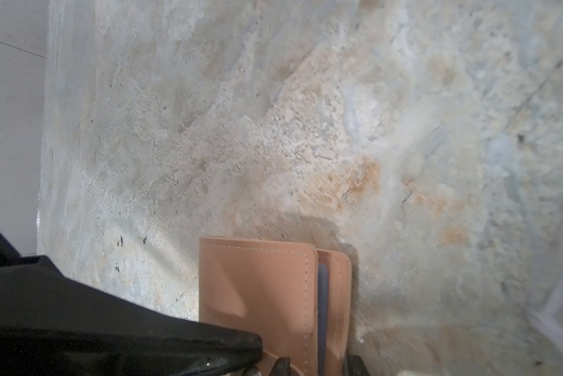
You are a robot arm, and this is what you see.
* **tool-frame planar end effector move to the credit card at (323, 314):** right: 0.003 m, up: 0.008 m
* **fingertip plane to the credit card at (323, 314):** 0.018 m
